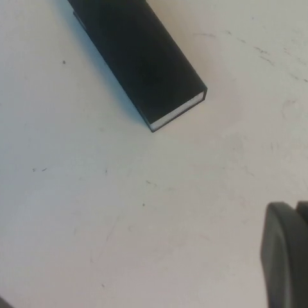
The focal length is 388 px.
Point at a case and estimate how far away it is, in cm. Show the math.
Pixel: (138, 54)
Opposite edges: (109, 67), (166, 29)
Apparent size = sqrt((166 - 109)^2 + (67 - 29)^2) = 69 px
Real size: about 7.0 cm
Depth = focal length * real size / apparent size = 388 * 7.0 / 69 = 39.4 cm
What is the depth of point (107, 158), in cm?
43.3
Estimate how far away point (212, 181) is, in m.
0.413
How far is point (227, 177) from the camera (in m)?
0.412
